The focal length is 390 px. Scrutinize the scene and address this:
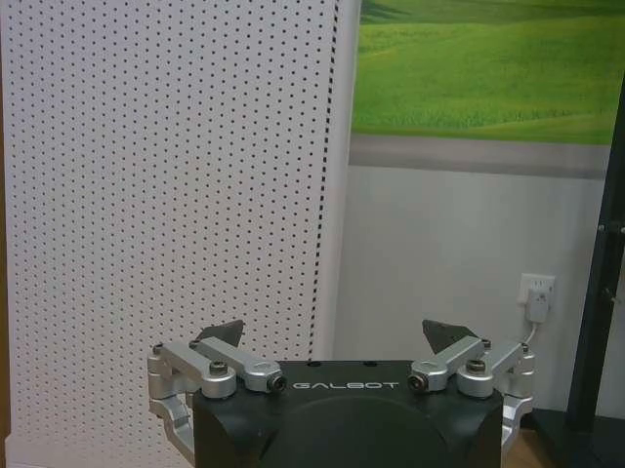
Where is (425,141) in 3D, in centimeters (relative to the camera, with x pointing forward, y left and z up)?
(100.7, -29.3, 26.0)

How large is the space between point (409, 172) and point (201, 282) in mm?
656

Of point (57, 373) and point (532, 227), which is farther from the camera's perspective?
point (532, 227)

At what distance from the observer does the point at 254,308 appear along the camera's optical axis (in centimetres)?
58.9

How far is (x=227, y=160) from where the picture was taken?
56.4 centimetres

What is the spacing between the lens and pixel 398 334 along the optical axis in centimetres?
109.1

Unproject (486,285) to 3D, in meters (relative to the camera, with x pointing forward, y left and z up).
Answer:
(1.033, -0.466, -0.120)

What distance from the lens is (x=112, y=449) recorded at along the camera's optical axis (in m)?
0.656

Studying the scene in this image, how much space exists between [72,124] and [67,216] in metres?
0.145

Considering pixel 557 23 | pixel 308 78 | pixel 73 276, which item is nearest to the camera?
pixel 308 78

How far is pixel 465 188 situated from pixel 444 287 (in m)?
0.271

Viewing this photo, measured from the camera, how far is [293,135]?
1.797ft

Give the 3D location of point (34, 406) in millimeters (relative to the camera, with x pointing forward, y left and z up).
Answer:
(662, 483, -287)

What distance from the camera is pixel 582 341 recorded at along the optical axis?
89.9 centimetres

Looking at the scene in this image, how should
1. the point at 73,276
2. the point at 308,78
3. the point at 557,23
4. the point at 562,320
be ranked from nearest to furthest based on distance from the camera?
the point at 308,78, the point at 73,276, the point at 557,23, the point at 562,320

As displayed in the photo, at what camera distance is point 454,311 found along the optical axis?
1056 millimetres

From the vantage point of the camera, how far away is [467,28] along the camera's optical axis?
953 mm

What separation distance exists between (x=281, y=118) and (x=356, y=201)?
54.0 centimetres

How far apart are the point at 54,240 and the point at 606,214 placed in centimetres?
109.1

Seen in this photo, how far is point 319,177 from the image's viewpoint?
55.2 centimetres

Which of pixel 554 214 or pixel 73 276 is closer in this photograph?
pixel 73 276

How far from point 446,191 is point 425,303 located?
31.2cm

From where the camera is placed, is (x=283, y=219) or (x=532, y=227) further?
(x=532, y=227)
